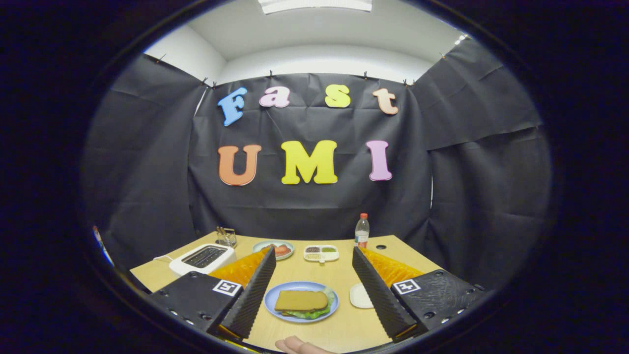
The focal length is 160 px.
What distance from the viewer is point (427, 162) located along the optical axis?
96.3cm

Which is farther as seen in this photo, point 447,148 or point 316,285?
point 447,148

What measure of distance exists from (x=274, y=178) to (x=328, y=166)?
35.9 centimetres

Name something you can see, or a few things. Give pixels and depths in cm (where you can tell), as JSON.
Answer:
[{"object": "leafy greens", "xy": [314, 312]}, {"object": "blue plate", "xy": [271, 307]}, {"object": "toaster", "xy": [202, 258], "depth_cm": 27.9}]

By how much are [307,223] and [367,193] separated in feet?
1.475

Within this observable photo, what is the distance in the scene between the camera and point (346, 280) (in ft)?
1.470

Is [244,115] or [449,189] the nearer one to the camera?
[449,189]

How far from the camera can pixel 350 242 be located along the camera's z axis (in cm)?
82.8

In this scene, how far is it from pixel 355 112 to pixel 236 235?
1.269 metres

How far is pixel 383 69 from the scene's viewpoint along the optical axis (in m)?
1.053

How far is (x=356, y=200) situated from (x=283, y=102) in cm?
96.4

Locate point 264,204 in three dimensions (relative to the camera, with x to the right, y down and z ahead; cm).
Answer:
(-35.8, 17.6, 98.1)

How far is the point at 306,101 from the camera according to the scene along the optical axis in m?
1.027

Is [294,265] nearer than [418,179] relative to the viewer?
Yes

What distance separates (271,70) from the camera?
103.6 centimetres

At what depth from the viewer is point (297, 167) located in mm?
1018

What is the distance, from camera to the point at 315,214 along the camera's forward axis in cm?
99.3

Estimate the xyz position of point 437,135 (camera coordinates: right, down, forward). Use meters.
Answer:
(0.862, -0.373, 0.863)
